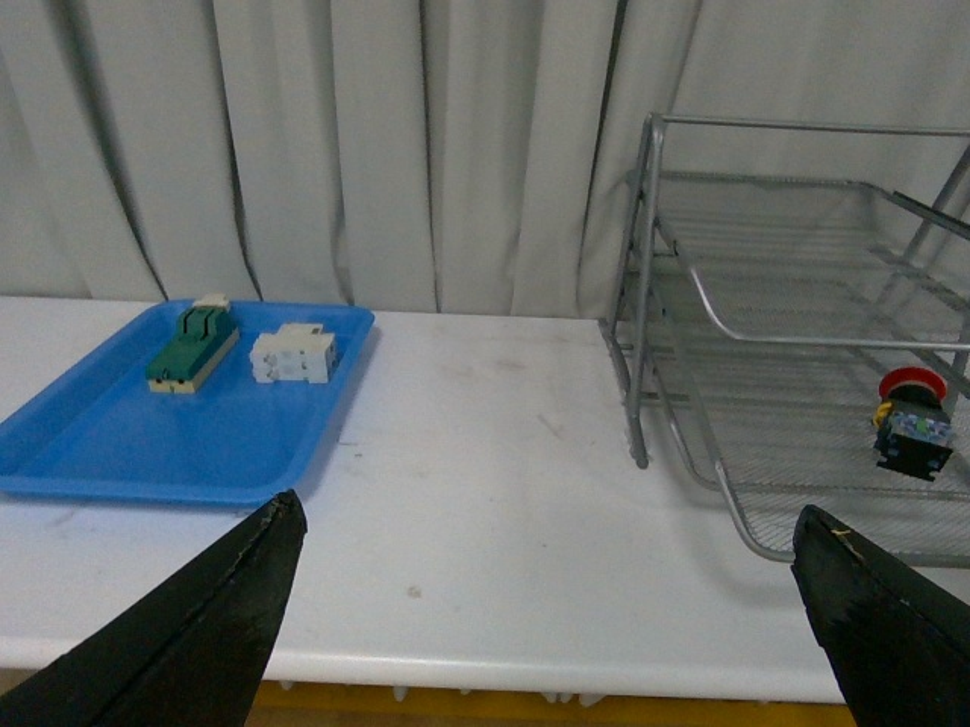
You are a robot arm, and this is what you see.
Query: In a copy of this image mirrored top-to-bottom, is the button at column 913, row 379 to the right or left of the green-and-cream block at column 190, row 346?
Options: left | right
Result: right
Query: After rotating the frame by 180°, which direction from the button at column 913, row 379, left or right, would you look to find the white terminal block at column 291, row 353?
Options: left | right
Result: right
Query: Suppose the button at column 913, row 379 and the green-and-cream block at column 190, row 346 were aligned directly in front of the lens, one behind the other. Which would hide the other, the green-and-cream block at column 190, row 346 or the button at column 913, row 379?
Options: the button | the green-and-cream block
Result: the button
